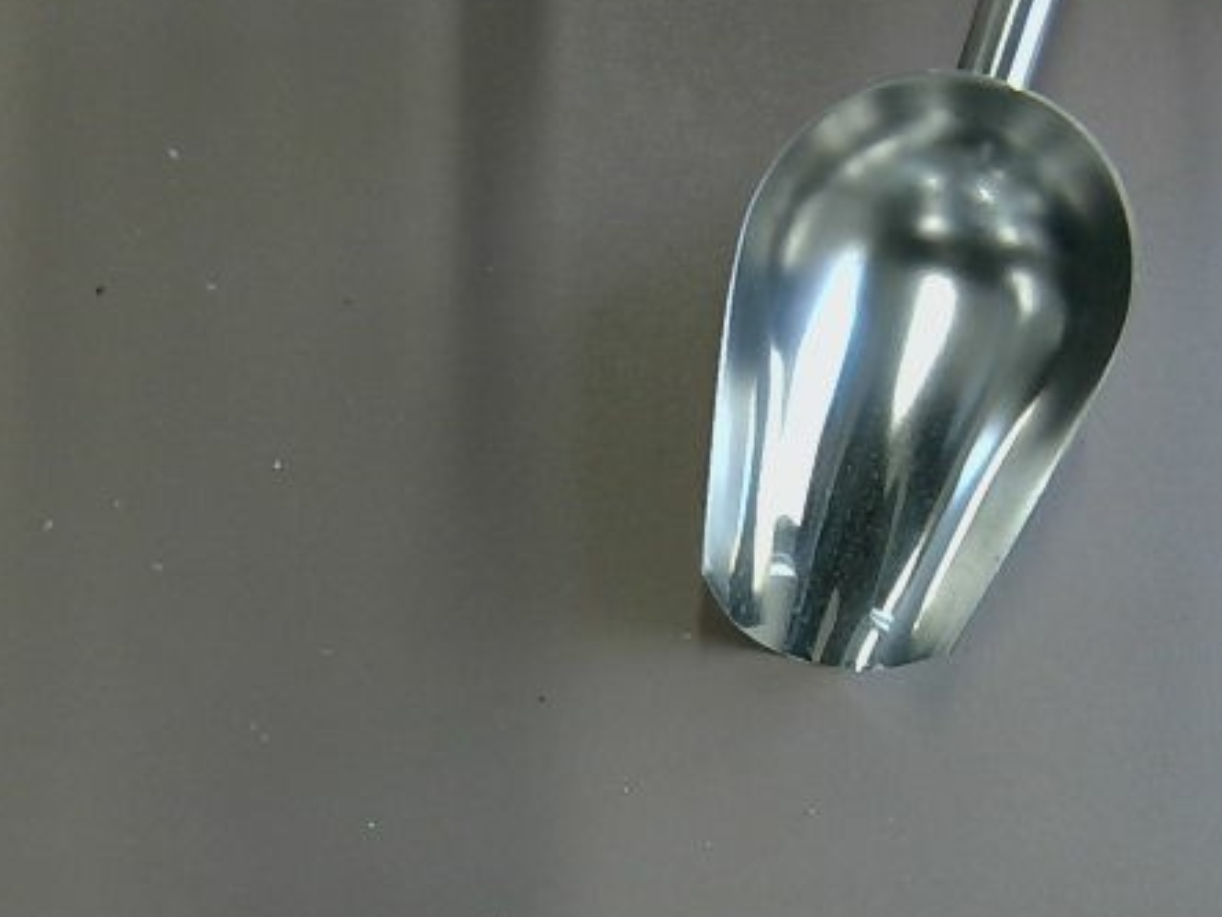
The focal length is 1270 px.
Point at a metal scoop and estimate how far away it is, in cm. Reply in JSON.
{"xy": [931, 271], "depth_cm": 32.3}
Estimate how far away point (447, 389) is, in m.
0.348
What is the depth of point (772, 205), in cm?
31.1
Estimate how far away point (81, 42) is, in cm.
35.4
